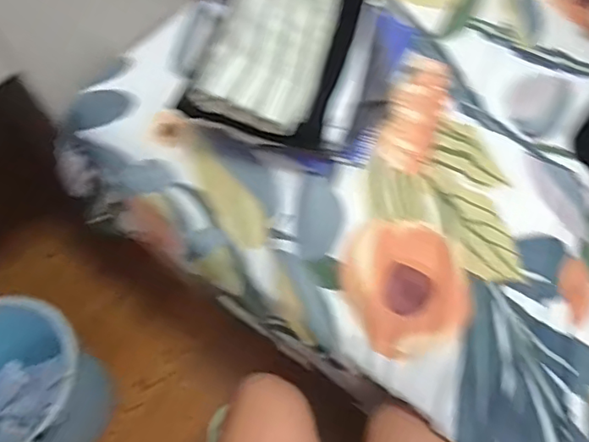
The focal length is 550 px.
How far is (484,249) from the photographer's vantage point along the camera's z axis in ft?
2.074

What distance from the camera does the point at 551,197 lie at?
65.0cm

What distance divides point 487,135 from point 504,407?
329 mm

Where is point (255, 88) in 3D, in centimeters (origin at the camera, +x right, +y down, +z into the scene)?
(-4.1, -15.0, 62.5)

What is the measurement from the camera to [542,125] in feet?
2.330

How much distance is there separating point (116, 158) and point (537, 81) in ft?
1.924

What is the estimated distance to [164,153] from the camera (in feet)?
2.438

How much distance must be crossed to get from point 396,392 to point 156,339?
691mm

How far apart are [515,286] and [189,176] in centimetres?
42.4

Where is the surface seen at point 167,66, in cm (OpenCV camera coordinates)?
(-17.2, -21.6, 78.8)

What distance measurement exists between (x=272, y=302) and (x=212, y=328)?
0.469 metres

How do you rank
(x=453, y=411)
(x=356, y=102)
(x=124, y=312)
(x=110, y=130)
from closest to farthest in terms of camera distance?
(x=453, y=411) → (x=356, y=102) → (x=110, y=130) → (x=124, y=312)

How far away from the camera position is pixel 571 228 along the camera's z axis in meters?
0.634

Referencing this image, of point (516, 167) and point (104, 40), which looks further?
point (104, 40)

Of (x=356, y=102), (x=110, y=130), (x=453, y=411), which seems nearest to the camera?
(x=453, y=411)

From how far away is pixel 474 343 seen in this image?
59.9 cm

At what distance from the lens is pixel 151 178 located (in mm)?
759

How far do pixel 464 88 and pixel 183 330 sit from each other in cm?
73.7

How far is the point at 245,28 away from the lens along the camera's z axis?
673mm

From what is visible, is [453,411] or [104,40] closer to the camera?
[453,411]

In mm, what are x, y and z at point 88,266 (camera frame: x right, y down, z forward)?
(-417, 88, 1240)

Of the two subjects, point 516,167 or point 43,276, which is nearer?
point 516,167

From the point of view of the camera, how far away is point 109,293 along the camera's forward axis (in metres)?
1.250
